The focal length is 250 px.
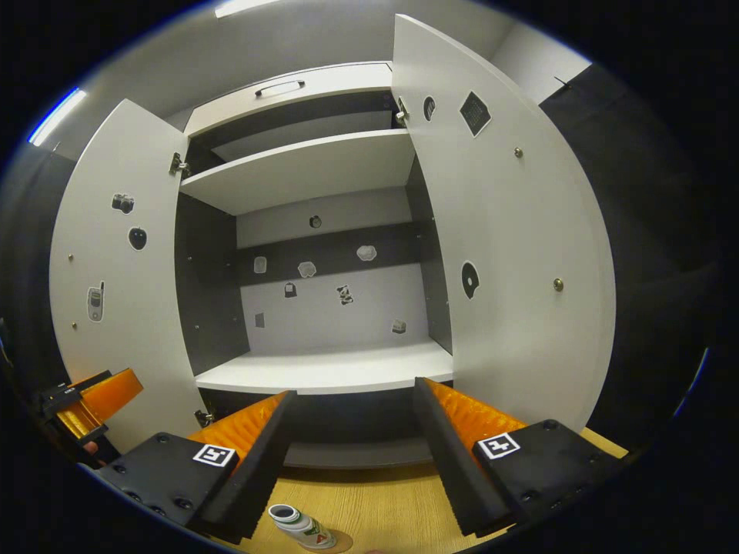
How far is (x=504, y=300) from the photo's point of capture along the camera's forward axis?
0.20m

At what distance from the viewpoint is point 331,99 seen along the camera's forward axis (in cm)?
40.8

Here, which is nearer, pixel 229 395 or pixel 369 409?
pixel 229 395

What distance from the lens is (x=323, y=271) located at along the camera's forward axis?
2.436 feet

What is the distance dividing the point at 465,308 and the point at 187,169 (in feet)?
2.09

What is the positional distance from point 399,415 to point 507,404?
496 millimetres

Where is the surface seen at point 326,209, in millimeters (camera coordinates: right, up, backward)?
(-131, 242, -745)

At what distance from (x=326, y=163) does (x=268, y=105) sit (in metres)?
0.22

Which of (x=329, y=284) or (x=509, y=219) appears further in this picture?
(x=329, y=284)

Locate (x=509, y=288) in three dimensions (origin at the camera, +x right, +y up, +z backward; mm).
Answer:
(121, -11, -188)

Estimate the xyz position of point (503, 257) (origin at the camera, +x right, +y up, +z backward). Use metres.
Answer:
(0.117, 0.020, -0.192)

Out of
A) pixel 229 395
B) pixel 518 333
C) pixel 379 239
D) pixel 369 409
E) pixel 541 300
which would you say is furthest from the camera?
pixel 379 239

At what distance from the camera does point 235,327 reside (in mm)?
637

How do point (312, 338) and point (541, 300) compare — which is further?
point (312, 338)

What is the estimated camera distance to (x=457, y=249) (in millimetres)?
303

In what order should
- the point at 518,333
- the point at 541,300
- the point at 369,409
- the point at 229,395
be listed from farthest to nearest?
the point at 369,409 → the point at 229,395 → the point at 518,333 → the point at 541,300

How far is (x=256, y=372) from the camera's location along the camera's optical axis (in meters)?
0.47

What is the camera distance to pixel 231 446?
69 mm

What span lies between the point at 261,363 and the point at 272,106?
2.295 ft

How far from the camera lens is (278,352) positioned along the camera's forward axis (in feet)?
2.18

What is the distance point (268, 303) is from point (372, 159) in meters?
0.56

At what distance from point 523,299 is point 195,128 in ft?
2.38

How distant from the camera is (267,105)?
0.38 meters
